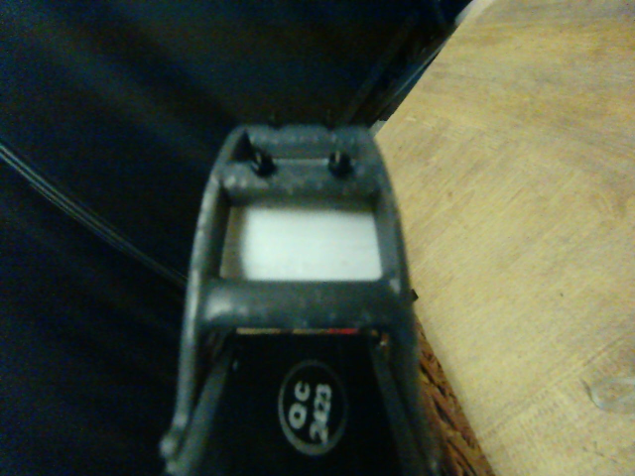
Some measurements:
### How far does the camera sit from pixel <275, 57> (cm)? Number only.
46.2

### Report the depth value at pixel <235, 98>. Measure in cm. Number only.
47.7

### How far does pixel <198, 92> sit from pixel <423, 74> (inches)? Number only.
14.0

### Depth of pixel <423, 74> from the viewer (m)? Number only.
0.473

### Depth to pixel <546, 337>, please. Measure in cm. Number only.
20.0

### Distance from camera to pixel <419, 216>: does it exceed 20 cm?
Yes.

